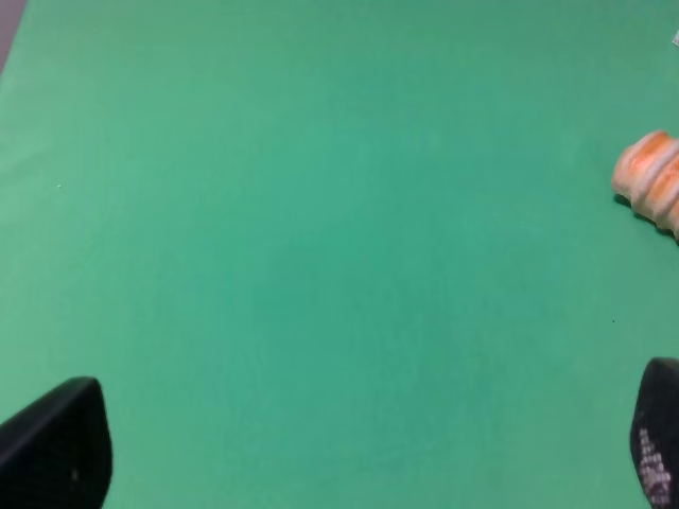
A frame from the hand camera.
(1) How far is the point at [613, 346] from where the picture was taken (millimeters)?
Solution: 376 millimeters
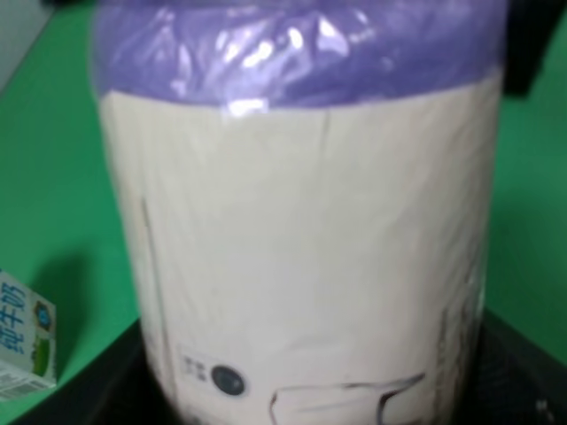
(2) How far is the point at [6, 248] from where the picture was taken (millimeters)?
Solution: 455 millimeters
